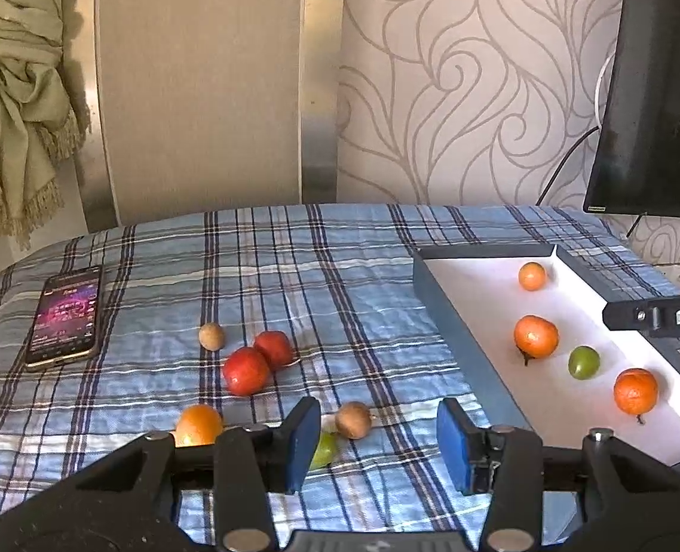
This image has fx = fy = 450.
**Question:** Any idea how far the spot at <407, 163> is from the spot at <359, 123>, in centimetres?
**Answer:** Roughly 11 cm.

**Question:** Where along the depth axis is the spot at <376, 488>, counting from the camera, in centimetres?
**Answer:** Somewhere near 24 cm.

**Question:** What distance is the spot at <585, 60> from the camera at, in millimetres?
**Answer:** I'd say 651 mm.

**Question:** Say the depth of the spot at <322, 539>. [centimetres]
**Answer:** The depth is 6 cm.

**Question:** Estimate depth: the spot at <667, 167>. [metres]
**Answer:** Depth: 0.69 m.

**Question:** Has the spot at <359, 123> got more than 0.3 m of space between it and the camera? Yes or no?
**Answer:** Yes

